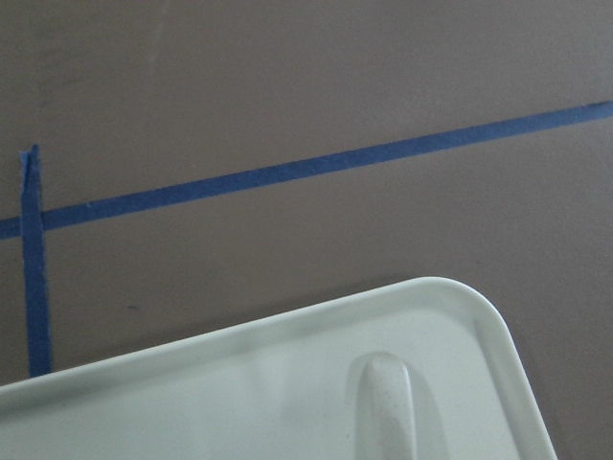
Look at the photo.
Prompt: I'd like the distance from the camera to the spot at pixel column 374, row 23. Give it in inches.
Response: The depth at the spot at pixel column 374, row 23 is 10.1 in.

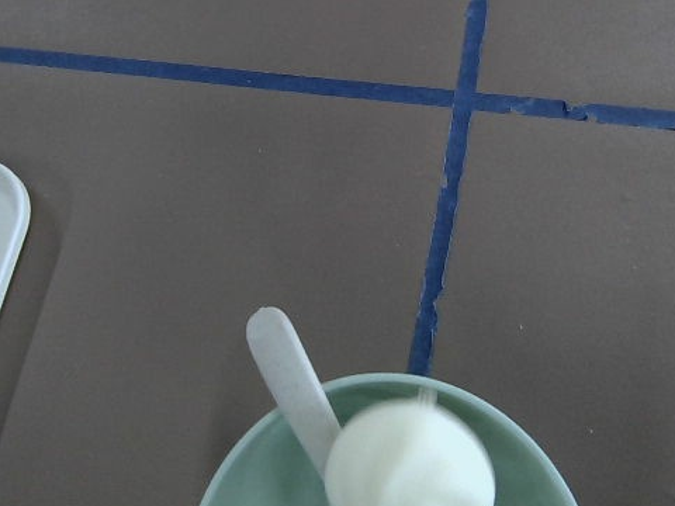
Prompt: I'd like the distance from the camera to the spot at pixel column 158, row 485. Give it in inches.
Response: The depth at the spot at pixel column 158, row 485 is 11.8 in.

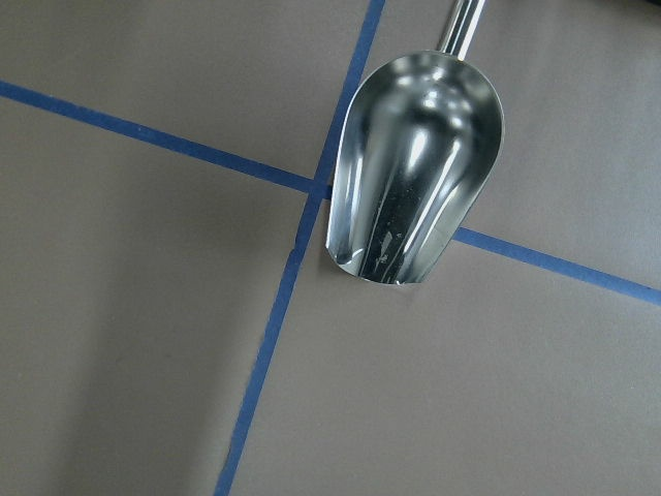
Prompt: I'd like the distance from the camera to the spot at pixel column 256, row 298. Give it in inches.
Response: The depth at the spot at pixel column 256, row 298 is 12.8 in.

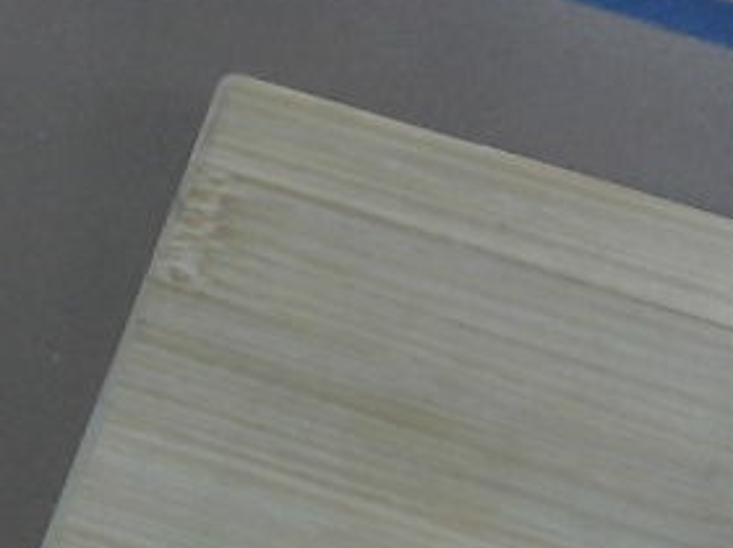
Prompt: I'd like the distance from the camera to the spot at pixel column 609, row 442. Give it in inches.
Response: The depth at the spot at pixel column 609, row 442 is 8.3 in.

